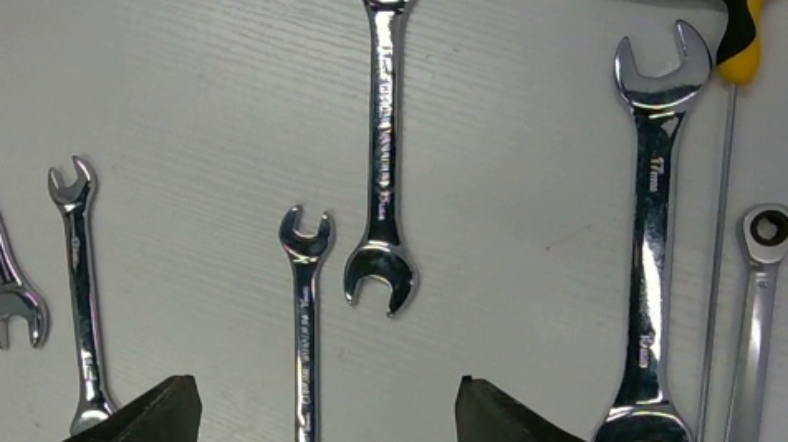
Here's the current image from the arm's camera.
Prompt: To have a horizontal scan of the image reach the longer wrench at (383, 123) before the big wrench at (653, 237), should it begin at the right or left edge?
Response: left

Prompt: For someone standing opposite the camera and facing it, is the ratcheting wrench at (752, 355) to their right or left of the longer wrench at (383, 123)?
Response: left

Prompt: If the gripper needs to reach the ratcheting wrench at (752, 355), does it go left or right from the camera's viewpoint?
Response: right

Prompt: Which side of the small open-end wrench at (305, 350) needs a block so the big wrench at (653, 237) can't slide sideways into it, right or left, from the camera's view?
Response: right

